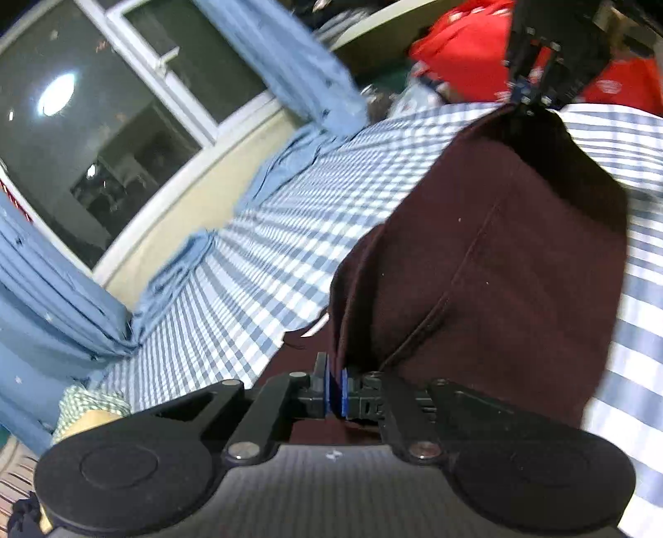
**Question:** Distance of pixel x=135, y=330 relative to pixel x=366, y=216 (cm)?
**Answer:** Approx. 97.4 centimetres.

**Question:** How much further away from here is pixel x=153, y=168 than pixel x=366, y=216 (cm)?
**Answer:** Approx. 55.4 centimetres.

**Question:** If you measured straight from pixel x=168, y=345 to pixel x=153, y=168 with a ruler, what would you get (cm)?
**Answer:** Approx. 87.2 centimetres.

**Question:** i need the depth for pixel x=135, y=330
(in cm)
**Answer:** Approx. 99.8 centimetres.

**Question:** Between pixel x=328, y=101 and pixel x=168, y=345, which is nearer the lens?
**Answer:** Pixel x=168, y=345.

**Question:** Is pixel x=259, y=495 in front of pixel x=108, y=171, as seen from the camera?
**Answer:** Yes.

